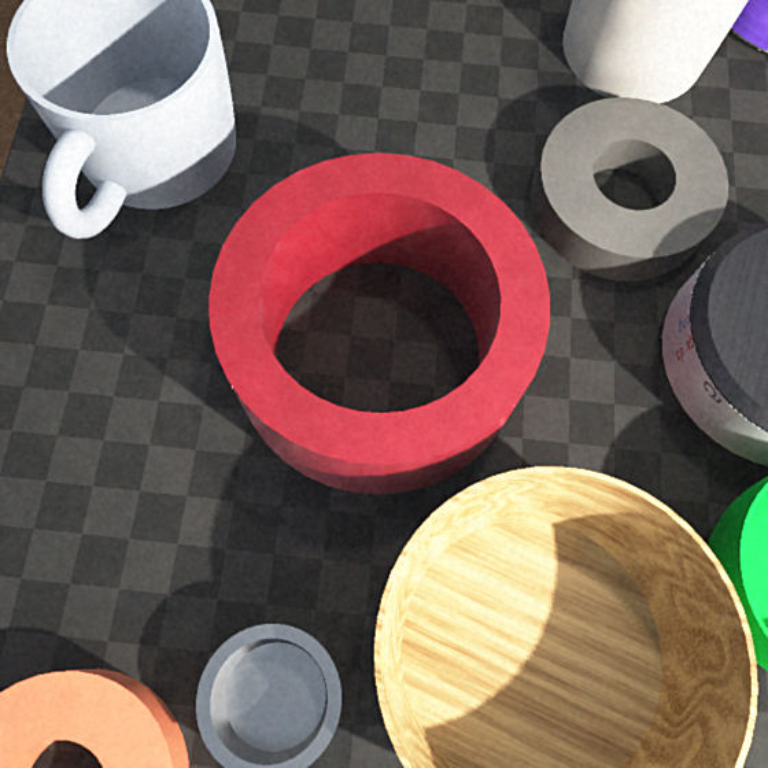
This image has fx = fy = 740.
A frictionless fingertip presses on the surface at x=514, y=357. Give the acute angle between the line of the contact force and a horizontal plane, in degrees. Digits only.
90
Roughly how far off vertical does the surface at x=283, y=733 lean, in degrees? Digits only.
90
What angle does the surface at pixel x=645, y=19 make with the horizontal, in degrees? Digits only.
89
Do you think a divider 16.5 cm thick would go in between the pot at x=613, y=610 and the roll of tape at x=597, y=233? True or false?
False.
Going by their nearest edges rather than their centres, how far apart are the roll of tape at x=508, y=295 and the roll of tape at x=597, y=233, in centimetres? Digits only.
2.9
